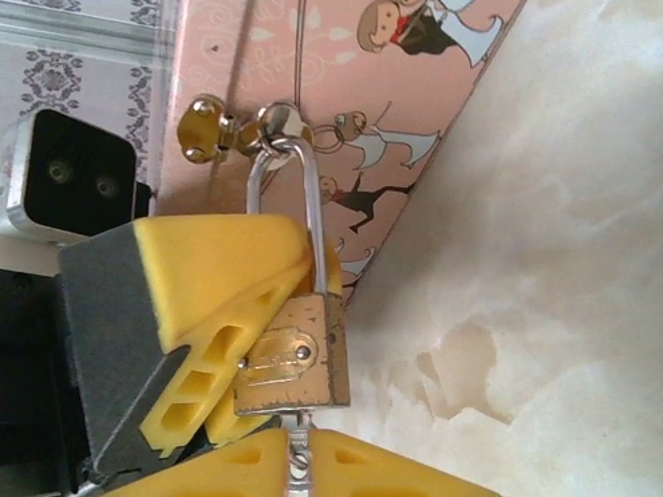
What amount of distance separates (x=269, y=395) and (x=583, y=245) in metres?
0.077

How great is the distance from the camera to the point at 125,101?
0.712 metres

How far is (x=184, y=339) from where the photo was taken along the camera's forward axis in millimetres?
109

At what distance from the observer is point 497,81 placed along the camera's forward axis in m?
0.148

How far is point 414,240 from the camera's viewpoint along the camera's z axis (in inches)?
7.22

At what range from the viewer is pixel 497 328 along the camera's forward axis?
141 mm

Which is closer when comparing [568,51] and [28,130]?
[568,51]

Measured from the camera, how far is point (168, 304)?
0.359ft

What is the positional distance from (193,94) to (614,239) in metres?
0.104

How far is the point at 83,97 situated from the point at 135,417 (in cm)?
69.2

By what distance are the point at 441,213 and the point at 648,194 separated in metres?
0.070

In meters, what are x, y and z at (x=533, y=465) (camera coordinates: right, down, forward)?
(0.048, 0.051, 0.126)

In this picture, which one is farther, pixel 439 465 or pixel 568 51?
pixel 439 465

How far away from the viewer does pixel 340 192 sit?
0.578 feet

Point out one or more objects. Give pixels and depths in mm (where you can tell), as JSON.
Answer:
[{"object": "pink tin", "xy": [403, 50], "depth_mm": 141}, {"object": "small brass padlock", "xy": [293, 355], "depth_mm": 119}, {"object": "thin silvery key", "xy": [299, 441]}]

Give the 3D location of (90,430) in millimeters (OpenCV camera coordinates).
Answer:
(-55, 41, 115)

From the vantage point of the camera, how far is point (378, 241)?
202 millimetres

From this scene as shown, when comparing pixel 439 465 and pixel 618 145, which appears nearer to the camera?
pixel 618 145
